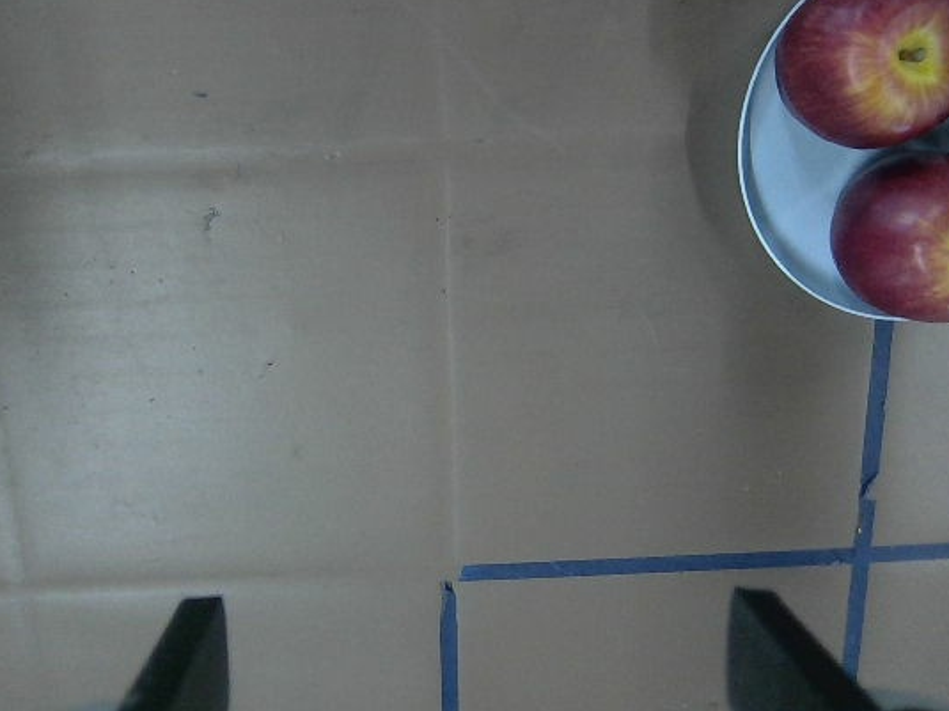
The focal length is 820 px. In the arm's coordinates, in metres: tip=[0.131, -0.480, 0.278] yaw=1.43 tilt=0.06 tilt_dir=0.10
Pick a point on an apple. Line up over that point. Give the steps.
Apple: pixel (875, 57)
Spot straight below the gripper: (430, 344)
Error right in the image ≈ 0.182 m
Error up in the image ≈ 0.129 m
Image right, in the arm's axes = (cos(yaw), sin(yaw)) = (cos(1.43), sin(1.43)) = (0.140, 0.990)
Image up, in the arm's axes = (-sin(yaw), cos(yaw)) = (-0.990, 0.140)
Move = error right * image right + error up * image up = 0.182 * (0.140, 0.990) + 0.129 * (-0.990, 0.140) = (-0.102, 0.198) m
New position = tip + move = (0.131, -0.480) + (-0.102, 0.198) = (0.029, -0.282) m
Length of the move = sqrt((-0.102)^2 + 0.198^2) = 0.223 m
Lined up to begin with (within 0.02 m)? 0.223 >= 0.02, so no
